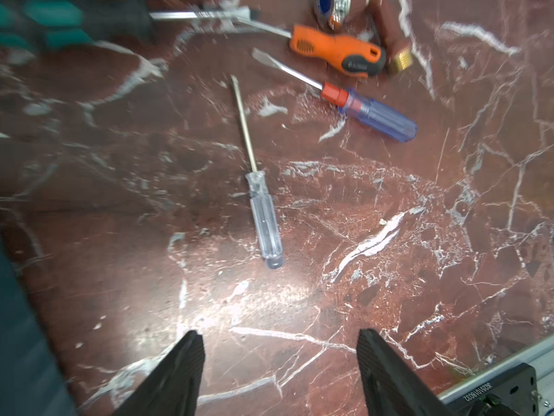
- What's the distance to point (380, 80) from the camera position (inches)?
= 8.9
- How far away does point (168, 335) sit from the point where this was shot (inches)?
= 7.0
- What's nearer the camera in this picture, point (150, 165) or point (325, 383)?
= point (150, 165)
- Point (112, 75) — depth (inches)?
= 6.4
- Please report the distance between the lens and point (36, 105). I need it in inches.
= 5.9
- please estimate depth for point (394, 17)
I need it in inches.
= 8.0
